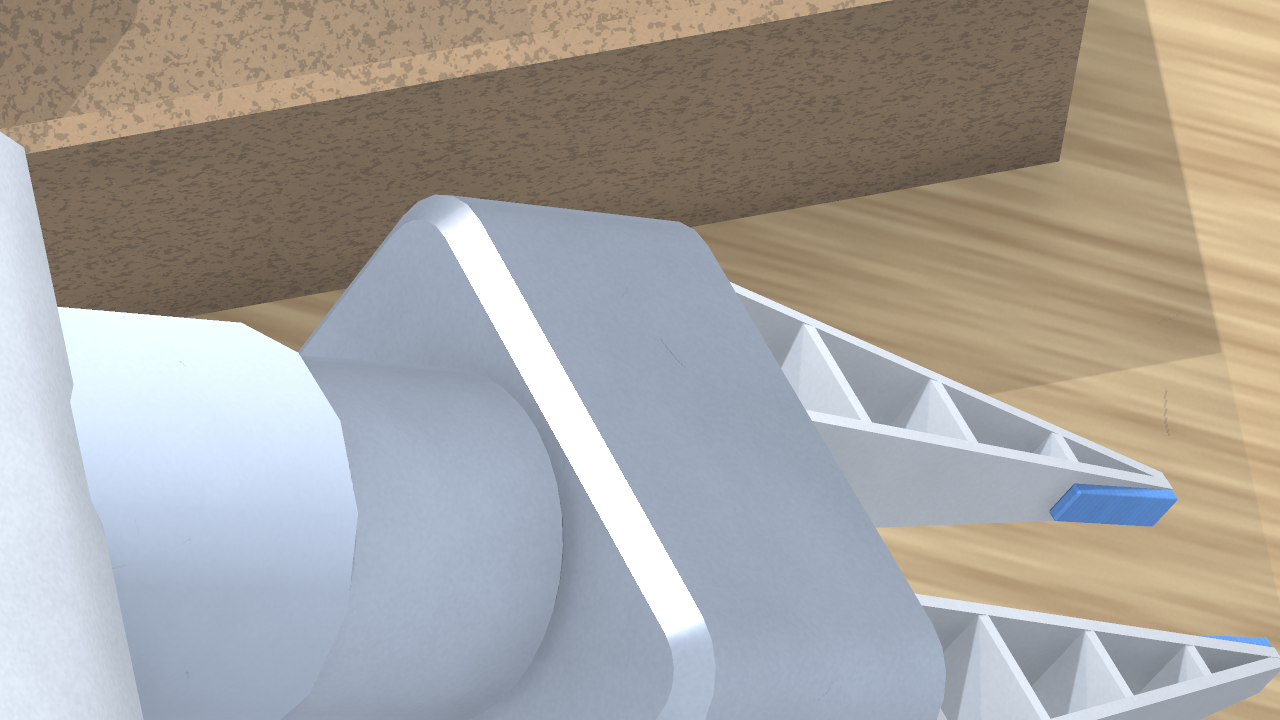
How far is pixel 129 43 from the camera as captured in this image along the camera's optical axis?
1.01 meters

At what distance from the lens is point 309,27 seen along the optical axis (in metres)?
1.01

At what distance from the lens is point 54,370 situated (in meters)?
0.60

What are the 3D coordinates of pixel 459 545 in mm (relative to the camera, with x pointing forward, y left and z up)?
(649, 25, -26)

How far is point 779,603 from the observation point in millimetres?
665

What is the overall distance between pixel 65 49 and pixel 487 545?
0.38m

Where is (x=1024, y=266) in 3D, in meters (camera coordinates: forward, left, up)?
(0.995, -0.081, 0.020)

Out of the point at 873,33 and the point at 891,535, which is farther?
the point at 891,535

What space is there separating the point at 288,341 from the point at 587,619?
1.122ft

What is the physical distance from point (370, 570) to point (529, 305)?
6.0 centimetres

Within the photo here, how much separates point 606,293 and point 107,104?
33.3cm

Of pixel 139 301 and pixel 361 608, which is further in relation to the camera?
pixel 139 301

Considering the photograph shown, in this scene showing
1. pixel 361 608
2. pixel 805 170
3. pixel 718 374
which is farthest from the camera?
pixel 805 170

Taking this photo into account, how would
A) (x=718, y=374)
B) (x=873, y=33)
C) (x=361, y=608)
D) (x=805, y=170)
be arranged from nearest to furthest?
1. (x=361, y=608)
2. (x=718, y=374)
3. (x=873, y=33)
4. (x=805, y=170)

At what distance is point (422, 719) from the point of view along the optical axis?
2.194ft

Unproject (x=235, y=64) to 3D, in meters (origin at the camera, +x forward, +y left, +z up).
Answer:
(1.009, 0.087, 0.063)

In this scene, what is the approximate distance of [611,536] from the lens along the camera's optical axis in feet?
2.17

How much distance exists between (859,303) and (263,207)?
0.444ft

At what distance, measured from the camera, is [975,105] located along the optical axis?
0.95m

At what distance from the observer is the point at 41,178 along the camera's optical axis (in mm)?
896

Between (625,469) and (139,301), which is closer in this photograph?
(625,469)

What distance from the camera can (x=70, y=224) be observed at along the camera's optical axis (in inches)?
36.43

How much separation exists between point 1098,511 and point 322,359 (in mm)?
188
